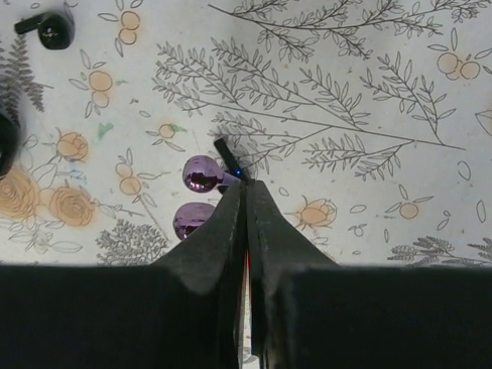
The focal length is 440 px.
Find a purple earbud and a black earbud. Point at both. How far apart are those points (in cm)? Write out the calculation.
Purple earbud: at (206, 175), depth ~ 21.6 cm
Black earbud: at (54, 25), depth ~ 20.9 cm
Offset across the image ~ 10.3 cm
Depth offset = 21.6 - 20.9 = 0.7 cm
Total distance = sqrt(offset across the image**2 + depth offset**2) = sqrt(10.3**2 + 0.7**2) = 10.3 cm
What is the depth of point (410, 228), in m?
0.23
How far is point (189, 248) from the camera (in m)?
0.09
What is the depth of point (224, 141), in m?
0.22
